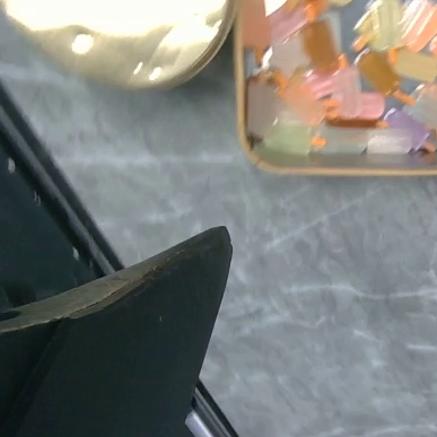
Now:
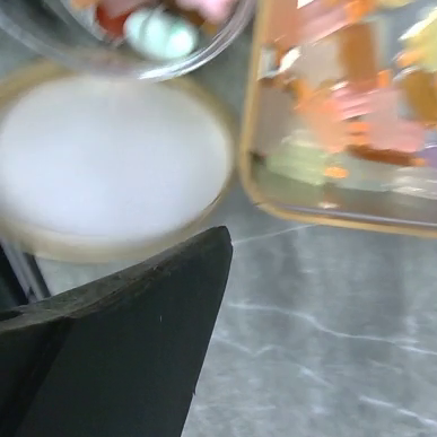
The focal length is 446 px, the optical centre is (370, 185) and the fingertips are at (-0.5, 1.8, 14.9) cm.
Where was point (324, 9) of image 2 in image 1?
[287, 14]
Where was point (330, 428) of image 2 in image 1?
[390, 377]
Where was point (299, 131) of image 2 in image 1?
[284, 113]
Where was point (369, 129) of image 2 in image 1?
[339, 103]
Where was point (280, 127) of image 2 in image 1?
[269, 112]
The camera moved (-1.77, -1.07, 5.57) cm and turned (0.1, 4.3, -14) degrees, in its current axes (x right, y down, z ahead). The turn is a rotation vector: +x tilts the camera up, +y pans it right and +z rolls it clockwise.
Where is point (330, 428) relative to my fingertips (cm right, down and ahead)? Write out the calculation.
Same point in image 1: (390, 377)
Lens distortion: small
With the camera's turn undone = (390, 377) rotated by (-0.1, -4.3, 14) degrees = (310, 374)
Shift in y = 374 - 428 = -54 px
Pixels from centre = 374 - 185 = 189 px
Depth = (focal length * move down - pixels from centre * move ahead) / shift = (446 * (-1.07) - 189 * 5.57) / (-54) = (-477.22 - 1052.73) / (-54) = -1529.95 / (-54) = 28.3 cm
Right of the camera: about -2.6 cm
Down from the camera: about 15.6 cm
Offset = (right, down, depth) - fingertips = (-2.6, 15.6, 28.3) - (-0.5, 1.8, 14.9) = (-2.1, 13.8, 13.4) cm
Between the fingers? no
